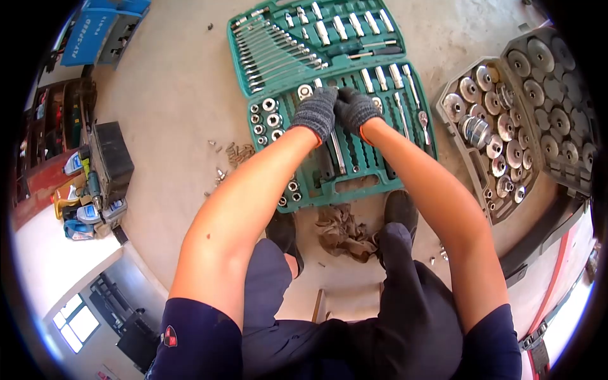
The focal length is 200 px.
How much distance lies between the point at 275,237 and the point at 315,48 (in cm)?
55.5

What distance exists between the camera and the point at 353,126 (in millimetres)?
330

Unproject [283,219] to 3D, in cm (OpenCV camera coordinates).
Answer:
(-7.7, 7.5, 56.9)

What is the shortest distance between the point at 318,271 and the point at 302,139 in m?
0.52

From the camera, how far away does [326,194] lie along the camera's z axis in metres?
0.50

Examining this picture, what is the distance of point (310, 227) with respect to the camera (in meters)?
0.61

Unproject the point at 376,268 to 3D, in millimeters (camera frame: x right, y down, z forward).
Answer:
(230, 254, 611)

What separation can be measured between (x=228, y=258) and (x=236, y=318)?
0.07 metres

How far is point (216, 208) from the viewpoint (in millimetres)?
193

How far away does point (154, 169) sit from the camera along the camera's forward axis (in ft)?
2.27

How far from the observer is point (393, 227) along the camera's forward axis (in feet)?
1.38

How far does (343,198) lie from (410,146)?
248 millimetres

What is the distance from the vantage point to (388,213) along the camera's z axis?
0.49 m

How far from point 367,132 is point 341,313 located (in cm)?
74.6

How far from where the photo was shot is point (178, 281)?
14.5 cm

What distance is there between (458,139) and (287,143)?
1.411ft

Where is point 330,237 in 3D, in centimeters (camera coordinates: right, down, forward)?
(6.4, 13.0, 57.5)

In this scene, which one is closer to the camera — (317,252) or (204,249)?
(204,249)

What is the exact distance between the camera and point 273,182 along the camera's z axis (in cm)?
26.2
